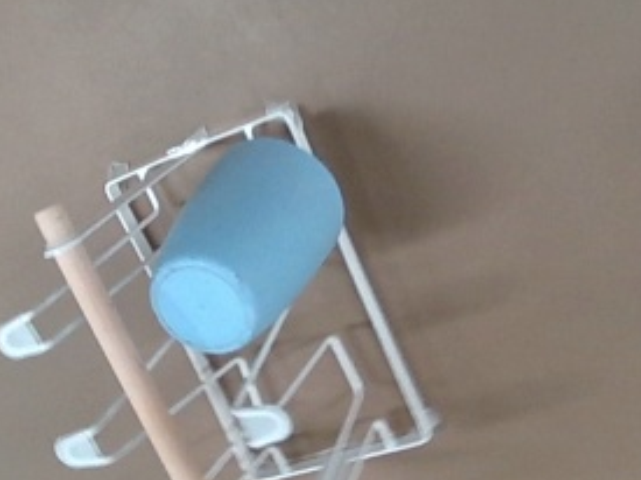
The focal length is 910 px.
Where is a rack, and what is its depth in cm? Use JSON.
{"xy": [318, 399], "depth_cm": 59.6}
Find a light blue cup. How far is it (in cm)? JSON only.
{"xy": [257, 231], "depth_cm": 41.2}
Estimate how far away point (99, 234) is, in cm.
59.6
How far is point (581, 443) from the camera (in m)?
0.558
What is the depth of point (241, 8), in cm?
51.1
